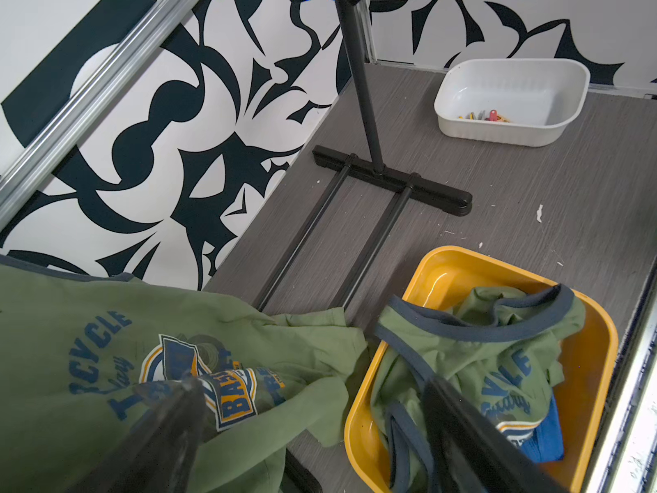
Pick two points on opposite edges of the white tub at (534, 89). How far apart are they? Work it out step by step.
True size ≈ 18.4 cm
Edges: (512, 58), (512, 143)
Size in pixels = 143 - 58 = 85 px
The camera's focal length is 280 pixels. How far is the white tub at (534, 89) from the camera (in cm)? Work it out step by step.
Distance from the camera = focal length · true size / size in pixels = 280 · 18.4 / 85 = 60.6 cm
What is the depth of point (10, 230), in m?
0.405
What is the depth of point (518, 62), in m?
0.577
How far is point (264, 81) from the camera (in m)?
0.639
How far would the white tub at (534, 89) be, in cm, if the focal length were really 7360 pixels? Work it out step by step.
Distance from the camera = focal length · true size / size in pixels = 7360 · 18.4 / 85 = 1593.2 cm
